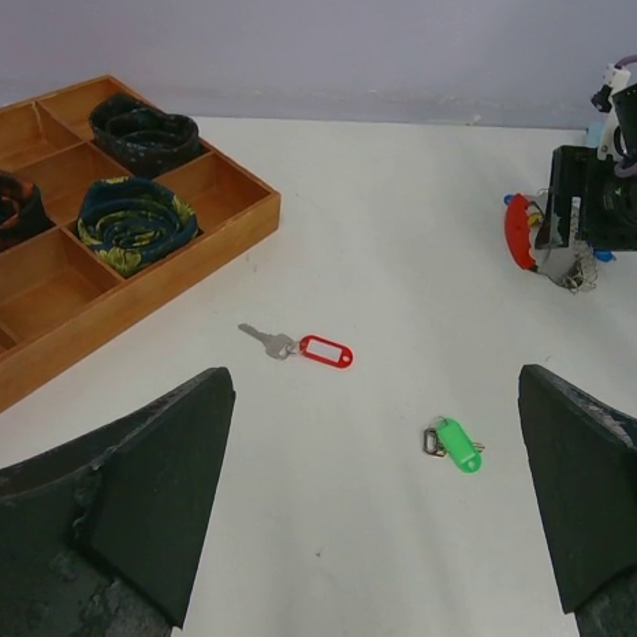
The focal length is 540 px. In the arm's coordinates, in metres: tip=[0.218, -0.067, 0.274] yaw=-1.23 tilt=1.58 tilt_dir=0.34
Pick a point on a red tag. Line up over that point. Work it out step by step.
Red tag: pixel (316, 349)
Going straight down, the gripper lands at: (300, 592)
Error right in the image ≈ -0.003 m
Error up in the image ≈ 0.192 m
Image right, in the arm's axes = (cos(yaw), sin(yaw)) = (cos(-1.23), sin(-1.23)) = (0.334, -0.942)
Image up, in the arm's axes = (-sin(yaw), cos(yaw)) = (0.942, 0.334)
Move = error right * image right + error up * image up = -0.003 * (0.334, -0.942) + 0.192 * (0.942, 0.334) = (0.180, 0.067) m
Target = tip + move = (0.218, -0.067) + (0.180, 0.067) = (0.398, 0.000) m
Distance to move = sqrt(0.180^2 + 0.067^2) = 0.192 m
Already lined up (within 0.02 m)? 0.192 >= 0.02, so no
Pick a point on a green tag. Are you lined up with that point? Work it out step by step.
Green tag: pixel (453, 438)
Going straight down, the gripper lands at: (300, 592)
Error right in the image ≈ 0.114 m
Error up in the image ≈ 0.117 m
Image right, in the arm's axes = (cos(yaw), sin(yaw)) = (cos(-1.23), sin(-1.23)) = (0.334, -0.942)
Image up, in the arm's axes = (-sin(yaw), cos(yaw)) = (0.942, 0.334)
Move = error right * image right + error up * image up = 0.114 * (0.334, -0.942) + 0.117 * (0.942, 0.334) = (0.148, -0.068) m
Target = tip + move = (0.218, -0.067) + (0.148, -0.068) = (0.366, -0.135) m
Distance to move = sqrt(0.148^2 + (-0.068)^2) = 0.163 m
Lined up (within 0.02 m)? 0.163 >= 0.02, so no
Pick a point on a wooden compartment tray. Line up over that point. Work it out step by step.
Wooden compartment tray: pixel (32, 309)
Going straight down, the gripper lands at: (300, 592)
Error right in the image ≈ -0.228 m
Error up in the image ≈ 0.187 m
Image right, in the arm's axes = (cos(yaw), sin(yaw)) = (cos(-1.23), sin(-1.23)) = (0.334, -0.942)
Image up, in the arm's axes = (-sin(yaw), cos(yaw)) = (0.942, 0.334)
Move = error right * image right + error up * image up = -0.228 * (0.334, -0.942) + 0.187 * (0.942, 0.334) = (0.100, 0.277) m
Target = tip + move = (0.218, -0.067) + (0.100, 0.277) = (0.318, 0.210) m
Distance to move = sqrt(0.100^2 + 0.277^2) = 0.294 m
Already lined up (within 0.02 m)? 0.294 >= 0.02, so no
